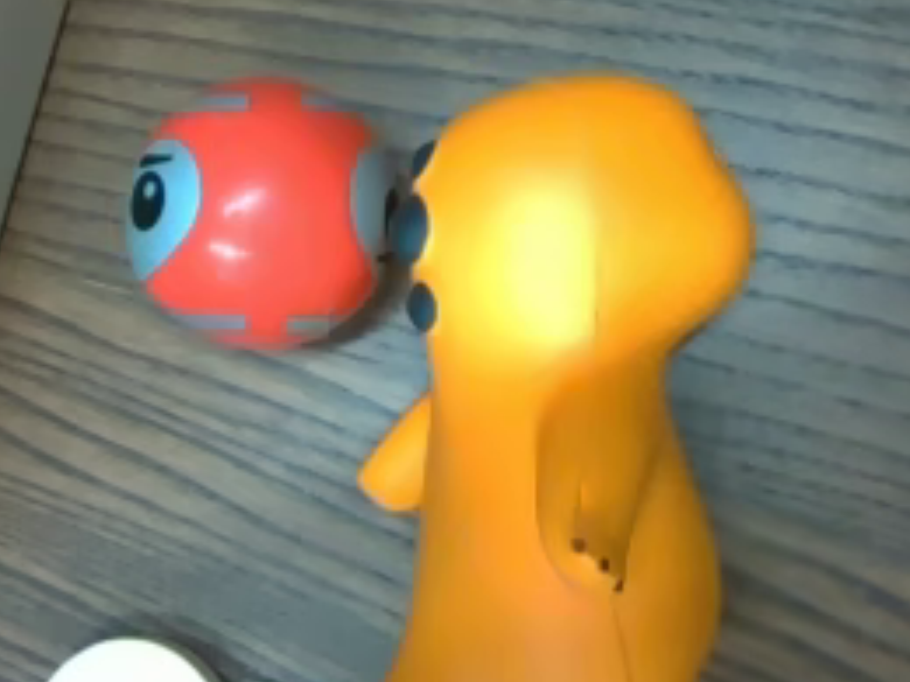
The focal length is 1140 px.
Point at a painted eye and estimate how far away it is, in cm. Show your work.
Pixel: (169, 183)
Endpoints: (151, 273), (173, 142)
Apparent size = sqrt((173 - 151)**2 + (273 - 142)**2) = 133 px
Actual size ~ 2.7 cm
Distance = focal length * actual size / apparent size = 1140 * 2.7 / 133 = 23.1 cm
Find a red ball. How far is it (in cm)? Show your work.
Pixel: (260, 180)
Endpoints: (259, 82), (259, 347)
Apparent size = 347 - 82 = 265 px
Actual size ~ 5.5 cm
Distance = focal length * actual size / apparent size = 1140 * 5.5 / 265 = 23.7 cm
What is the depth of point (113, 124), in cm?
29.3
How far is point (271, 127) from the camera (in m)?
0.229
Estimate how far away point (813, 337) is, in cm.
25.6
